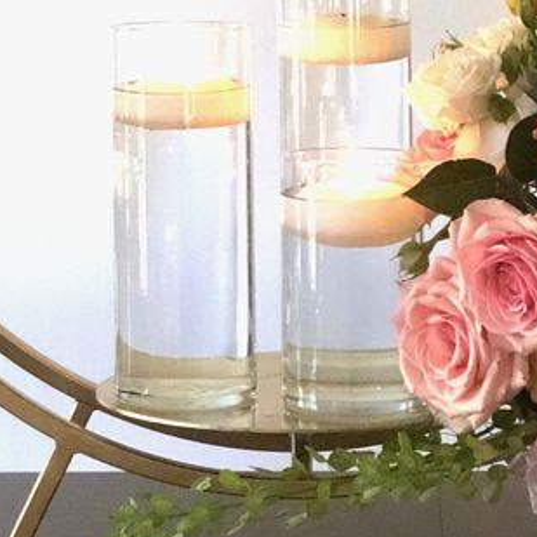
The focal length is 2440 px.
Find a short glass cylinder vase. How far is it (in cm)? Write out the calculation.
Position in the image: (183, 218)
Edges: (179, 23), (186, 416)
Span in pixels = √((186 - 179)² + (416 - 23)²) = 393 px
Actual span ≈ 22.3 cm
Distance from the camera = focal length × actual span / span in pixels = 2440 × 22.3 / 393 = 138.5 cm
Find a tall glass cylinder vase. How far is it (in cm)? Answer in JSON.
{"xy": [344, 179], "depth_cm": 138.6}
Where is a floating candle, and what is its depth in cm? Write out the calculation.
Position in the image: (183, 103)
Edges: (113, 105), (251, 103)
Span in pixels = √((251 - 113)² + (105 - 103)²) = 138 px
Actual span ≈ 7.7 cm
Distance from the camera = focal length × actual span / span in pixels = 2440 × 7.7 / 138 = 136.1 cm
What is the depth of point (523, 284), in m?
1.223
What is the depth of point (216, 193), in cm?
138.2
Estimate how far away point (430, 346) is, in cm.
124.5
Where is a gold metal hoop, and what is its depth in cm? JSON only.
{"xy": [61, 374], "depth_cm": 147.3}
